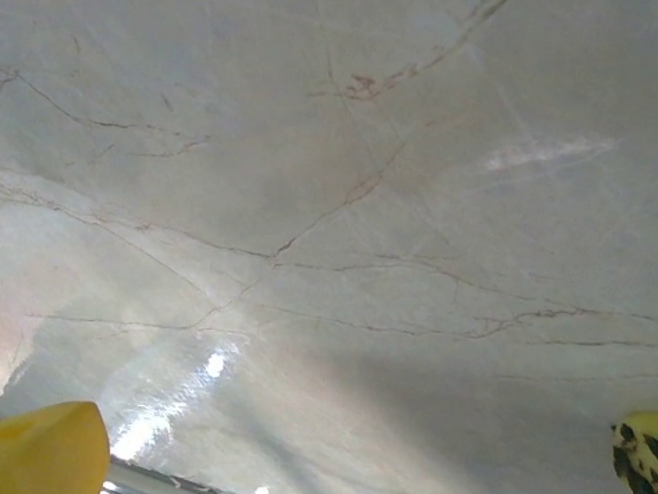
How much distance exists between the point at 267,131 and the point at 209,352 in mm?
67

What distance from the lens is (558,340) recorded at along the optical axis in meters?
0.066

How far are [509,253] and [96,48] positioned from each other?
0.198 ft

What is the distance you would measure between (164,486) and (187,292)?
15.2cm

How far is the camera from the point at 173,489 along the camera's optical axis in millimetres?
222

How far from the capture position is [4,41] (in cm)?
8.4

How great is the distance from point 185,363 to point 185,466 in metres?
0.081

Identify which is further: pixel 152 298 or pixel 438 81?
pixel 152 298

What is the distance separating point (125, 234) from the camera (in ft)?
0.345

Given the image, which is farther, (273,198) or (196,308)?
(196,308)

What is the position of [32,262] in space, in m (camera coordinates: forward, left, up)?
(0.140, 0.073, -0.004)

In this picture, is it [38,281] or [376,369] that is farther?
[38,281]

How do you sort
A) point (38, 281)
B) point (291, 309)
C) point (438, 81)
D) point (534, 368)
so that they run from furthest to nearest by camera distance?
point (38, 281) → point (291, 309) → point (534, 368) → point (438, 81)

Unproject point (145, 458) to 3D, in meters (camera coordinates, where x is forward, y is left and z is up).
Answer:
(0.217, 0.070, -0.081)

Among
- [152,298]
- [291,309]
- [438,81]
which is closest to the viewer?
[438,81]

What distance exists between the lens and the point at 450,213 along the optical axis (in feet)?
0.203

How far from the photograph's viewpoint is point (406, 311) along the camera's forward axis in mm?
78

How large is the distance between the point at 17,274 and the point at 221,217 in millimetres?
95

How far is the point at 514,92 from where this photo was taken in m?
0.049

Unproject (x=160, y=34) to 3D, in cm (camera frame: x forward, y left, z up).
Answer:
(6.7, 2.0, 2.6)

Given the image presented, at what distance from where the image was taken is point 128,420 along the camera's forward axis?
19.4cm

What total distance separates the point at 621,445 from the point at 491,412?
0.018 m

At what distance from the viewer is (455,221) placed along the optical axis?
2.46 inches
